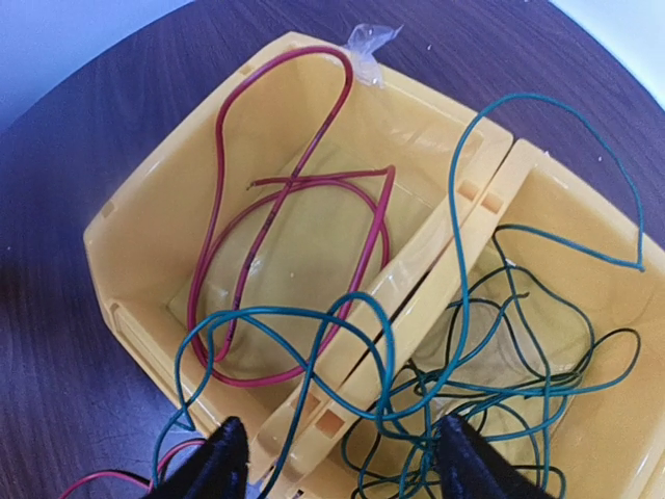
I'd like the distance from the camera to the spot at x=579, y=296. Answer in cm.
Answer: Estimated at 15.5 cm.
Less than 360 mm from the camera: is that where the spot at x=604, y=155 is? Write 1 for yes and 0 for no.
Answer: 1
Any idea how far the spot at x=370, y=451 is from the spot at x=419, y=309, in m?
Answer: Estimated: 0.100 m.
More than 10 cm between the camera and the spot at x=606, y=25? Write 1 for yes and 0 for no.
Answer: 1
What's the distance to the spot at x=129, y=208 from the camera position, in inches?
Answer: It's roughly 5.3 in from the lens.
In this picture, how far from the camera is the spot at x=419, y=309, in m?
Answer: 0.104 m from the camera.
